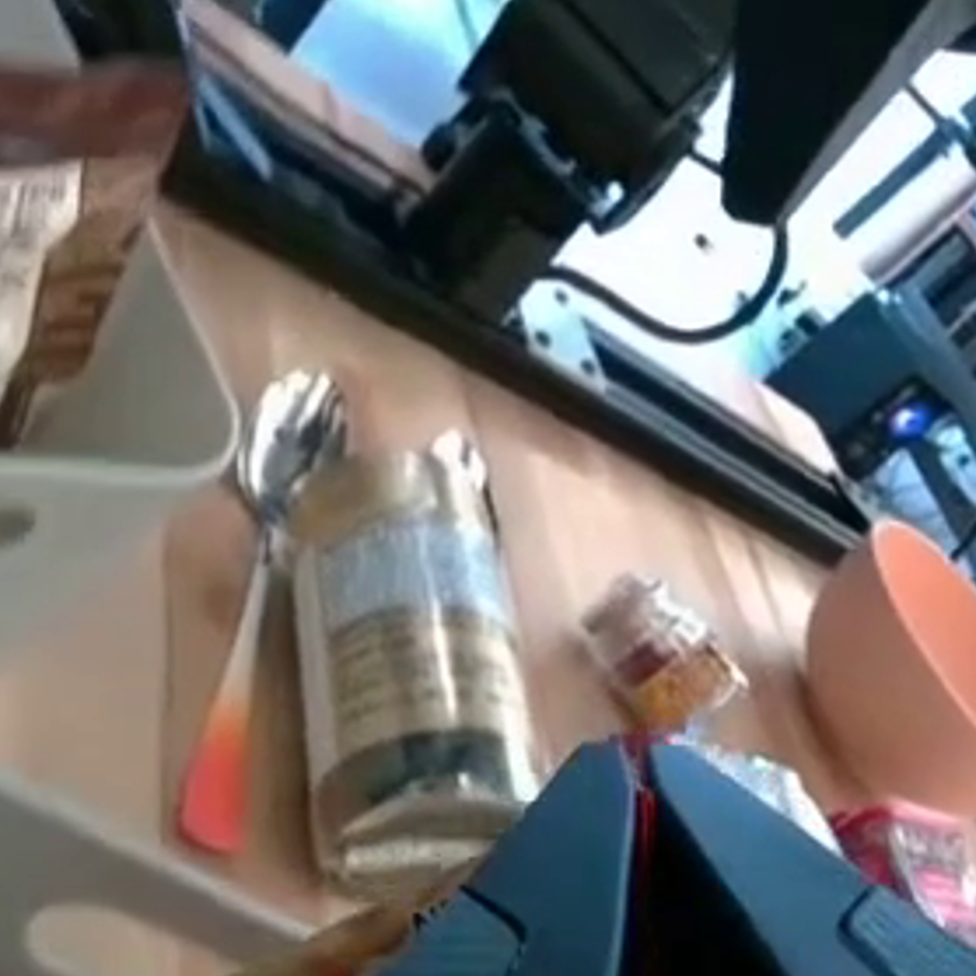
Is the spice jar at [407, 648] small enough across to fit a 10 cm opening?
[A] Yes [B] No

A

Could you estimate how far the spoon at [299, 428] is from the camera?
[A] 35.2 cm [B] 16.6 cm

A

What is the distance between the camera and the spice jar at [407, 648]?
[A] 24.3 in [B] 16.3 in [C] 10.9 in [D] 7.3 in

C

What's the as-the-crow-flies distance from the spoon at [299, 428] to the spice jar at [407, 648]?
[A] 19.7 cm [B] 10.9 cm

B

